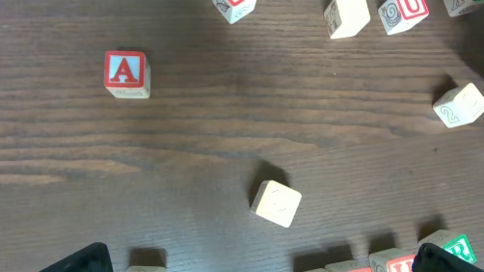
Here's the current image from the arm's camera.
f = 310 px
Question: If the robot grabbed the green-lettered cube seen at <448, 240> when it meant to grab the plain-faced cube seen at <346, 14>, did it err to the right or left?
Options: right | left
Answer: right

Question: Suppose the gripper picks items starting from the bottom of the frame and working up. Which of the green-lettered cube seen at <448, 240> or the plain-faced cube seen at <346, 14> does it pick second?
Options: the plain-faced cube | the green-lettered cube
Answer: the plain-faced cube

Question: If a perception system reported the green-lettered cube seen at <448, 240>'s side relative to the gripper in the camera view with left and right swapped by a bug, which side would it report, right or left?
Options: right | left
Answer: left

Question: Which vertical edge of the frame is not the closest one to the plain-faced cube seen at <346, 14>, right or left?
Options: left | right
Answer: left

